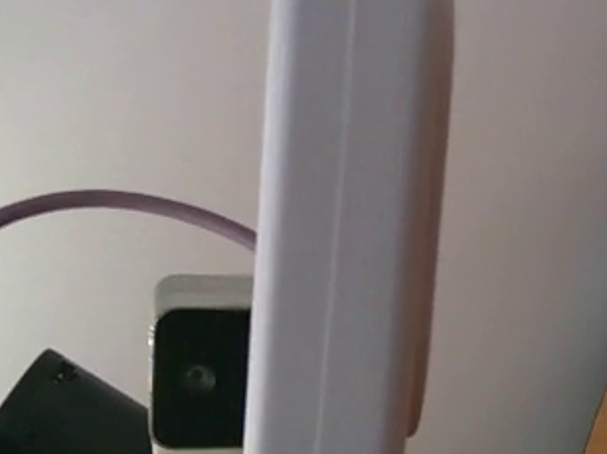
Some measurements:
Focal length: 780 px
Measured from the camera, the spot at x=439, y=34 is 6.0 cm away.
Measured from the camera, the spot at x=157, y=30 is 65.0 cm away.
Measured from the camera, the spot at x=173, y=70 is 65.1 cm away.
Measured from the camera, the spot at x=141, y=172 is 64.8 cm away.
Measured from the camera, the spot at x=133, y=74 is 64.8 cm away.
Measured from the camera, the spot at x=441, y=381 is 65.7 cm away.
